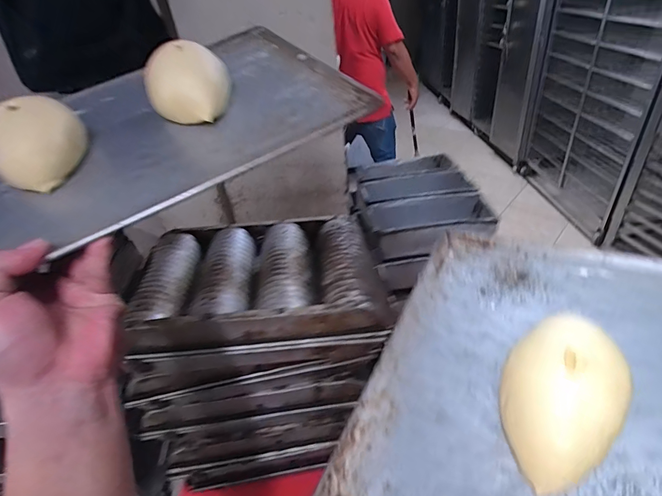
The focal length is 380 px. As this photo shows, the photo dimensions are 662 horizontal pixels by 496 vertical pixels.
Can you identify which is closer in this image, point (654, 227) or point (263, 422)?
point (263, 422)

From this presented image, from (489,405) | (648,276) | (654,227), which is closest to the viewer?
(489,405)

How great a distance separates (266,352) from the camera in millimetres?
545

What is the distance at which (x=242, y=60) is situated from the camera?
471 mm

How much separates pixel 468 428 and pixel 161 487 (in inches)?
55.07

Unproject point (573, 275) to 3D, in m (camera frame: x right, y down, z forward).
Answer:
(0.238, 0.027, 0.373)

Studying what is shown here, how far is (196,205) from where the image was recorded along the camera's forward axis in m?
1.11

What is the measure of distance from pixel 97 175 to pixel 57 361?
201 millimetres

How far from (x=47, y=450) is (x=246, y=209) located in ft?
3.18

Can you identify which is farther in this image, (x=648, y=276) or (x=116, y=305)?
(x=648, y=276)

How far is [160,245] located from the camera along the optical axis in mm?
712

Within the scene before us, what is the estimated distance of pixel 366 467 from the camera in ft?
0.98

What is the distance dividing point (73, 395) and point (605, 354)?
36.1cm

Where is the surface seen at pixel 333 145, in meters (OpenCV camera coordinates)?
(0.006, -0.297, 1.100)

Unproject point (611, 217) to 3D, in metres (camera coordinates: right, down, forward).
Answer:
(1.652, -0.178, 2.236)

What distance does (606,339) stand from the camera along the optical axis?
26.5 centimetres

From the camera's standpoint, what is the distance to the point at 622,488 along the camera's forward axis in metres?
0.25

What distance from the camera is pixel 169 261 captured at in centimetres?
65.6

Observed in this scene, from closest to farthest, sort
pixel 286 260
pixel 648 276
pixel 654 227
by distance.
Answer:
pixel 648 276, pixel 286 260, pixel 654 227

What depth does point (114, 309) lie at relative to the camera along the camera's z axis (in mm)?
285

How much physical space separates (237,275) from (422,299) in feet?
1.10

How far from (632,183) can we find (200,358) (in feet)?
8.34

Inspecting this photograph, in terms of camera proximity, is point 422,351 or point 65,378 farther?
point 422,351
